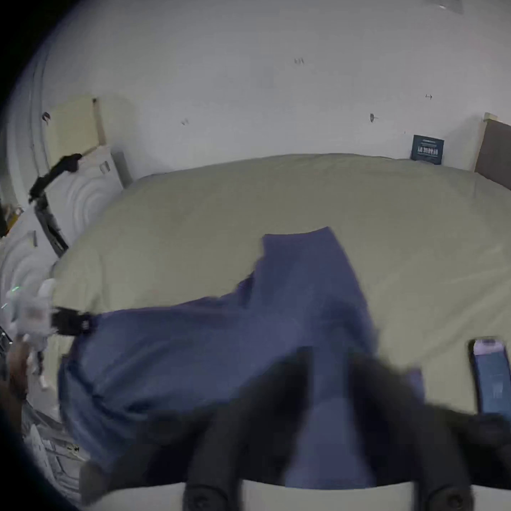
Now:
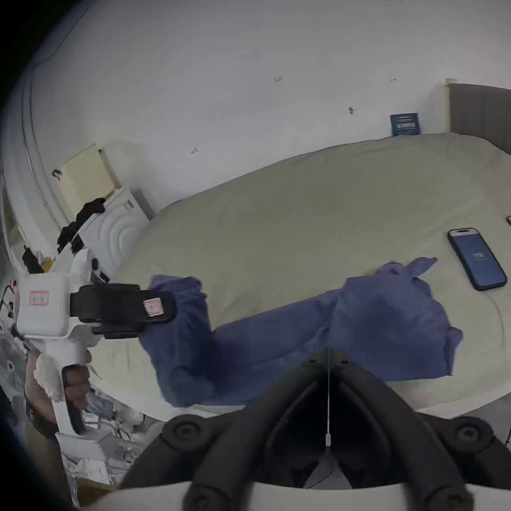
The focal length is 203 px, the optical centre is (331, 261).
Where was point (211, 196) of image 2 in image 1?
[186, 180]
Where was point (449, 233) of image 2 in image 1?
[472, 345]
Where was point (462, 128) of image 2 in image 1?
[490, 171]
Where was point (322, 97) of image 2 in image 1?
[343, 94]
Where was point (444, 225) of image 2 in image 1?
[467, 327]
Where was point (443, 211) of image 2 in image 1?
[468, 301]
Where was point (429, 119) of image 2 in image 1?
[455, 150]
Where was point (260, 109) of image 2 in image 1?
[268, 90]
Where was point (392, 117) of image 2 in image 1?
[416, 137]
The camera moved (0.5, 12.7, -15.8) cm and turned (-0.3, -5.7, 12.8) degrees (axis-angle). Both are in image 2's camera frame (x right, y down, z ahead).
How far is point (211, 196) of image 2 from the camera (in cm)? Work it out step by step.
Match in image 1: (186, 180)
Lens distortion: too large to triangulate
Estimated depth ≈ 92.8 cm
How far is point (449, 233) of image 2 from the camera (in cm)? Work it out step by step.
Match in image 1: (472, 345)
Lens distortion: too large to triangulate
Estimated depth ≈ 37.1 cm
